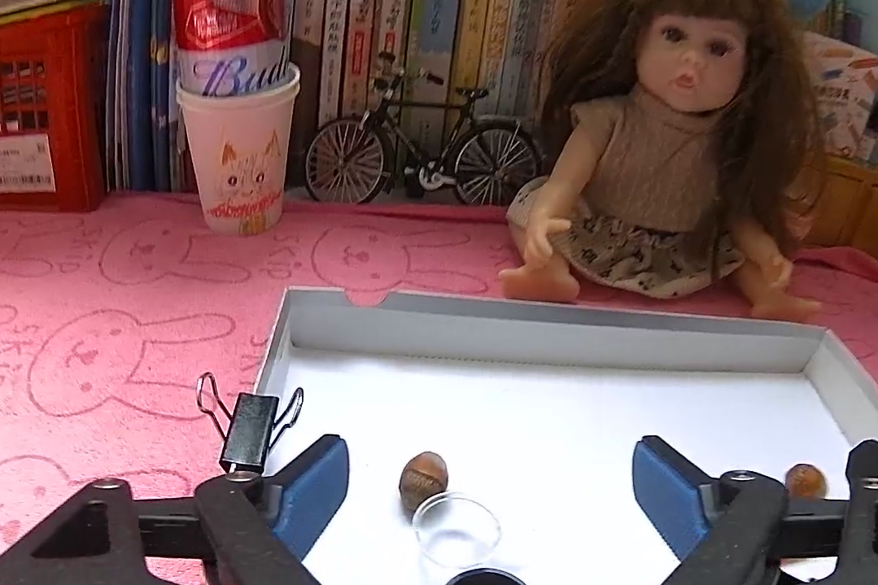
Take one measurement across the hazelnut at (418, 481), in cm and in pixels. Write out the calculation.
Real size ≈ 2.1 cm
Edge pixels: (400, 495), (445, 462)
Size in the image = √((445 - 400)² + (495 - 462)²) = 56 px
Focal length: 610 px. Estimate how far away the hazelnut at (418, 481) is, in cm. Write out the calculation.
Depth = focal length · real size / size in the image = 610 · 2.1 / 56 = 22.9 cm
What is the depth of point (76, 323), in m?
0.265
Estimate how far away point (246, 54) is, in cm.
29.5
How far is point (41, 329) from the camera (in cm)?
25.5
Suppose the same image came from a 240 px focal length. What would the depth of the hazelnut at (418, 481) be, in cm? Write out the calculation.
Depth = focal length · real size / size in the image = 240 · 2.1 / 56 = 9.0 cm
